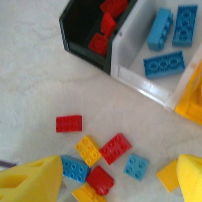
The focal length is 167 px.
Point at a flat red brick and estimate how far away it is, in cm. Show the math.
Pixel: (68, 124)
Endpoints: (56, 124), (82, 123)
Size in the image = sqrt((82 - 56)^2 + (124 - 123)^2) = 26 px
Physical size ≈ 5.2 cm
Depth = focal length * physical size / size in the image = 167 * 5.2 / 26 = 33.4 cm
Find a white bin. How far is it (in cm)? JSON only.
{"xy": [135, 79], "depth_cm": 26.5}
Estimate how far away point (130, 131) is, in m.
0.297
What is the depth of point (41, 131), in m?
0.363
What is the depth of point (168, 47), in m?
0.296
